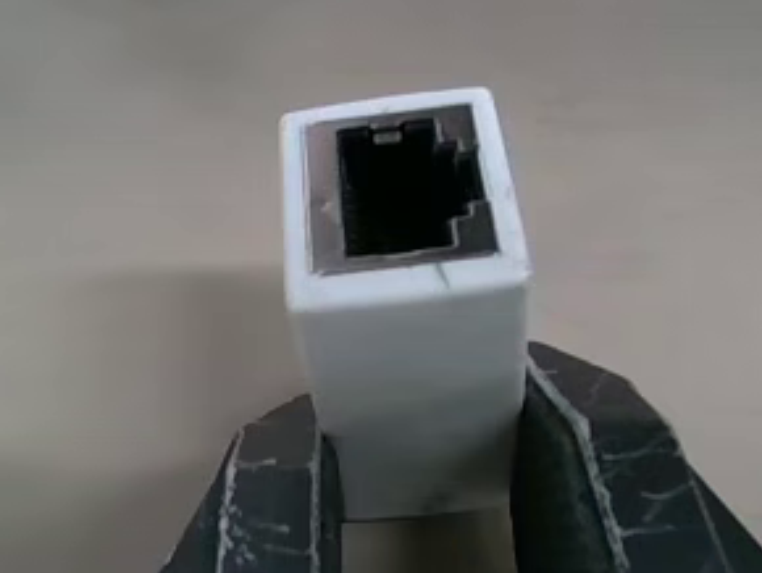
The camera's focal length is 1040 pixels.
[INFO] the tiny white plastic coupler - width: 1.7 centimeters
[INFO] measured depth of the tiny white plastic coupler: 7.7 centimeters
[INFO] the tiny white plastic coupler long side: 3.8 centimeters
